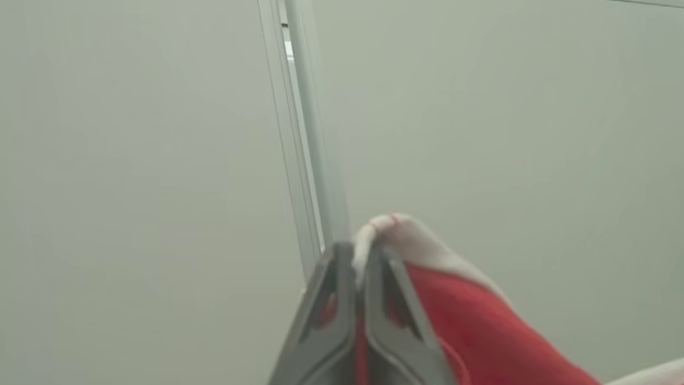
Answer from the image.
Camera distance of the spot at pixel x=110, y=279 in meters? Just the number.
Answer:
0.588
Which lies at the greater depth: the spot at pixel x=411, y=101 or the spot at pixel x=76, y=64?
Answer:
spot at pixel x=411, y=101
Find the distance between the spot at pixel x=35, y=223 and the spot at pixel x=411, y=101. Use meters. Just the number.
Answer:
0.496
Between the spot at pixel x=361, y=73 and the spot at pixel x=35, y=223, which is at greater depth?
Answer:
spot at pixel x=361, y=73
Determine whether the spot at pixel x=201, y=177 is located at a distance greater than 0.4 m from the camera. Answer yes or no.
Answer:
Yes
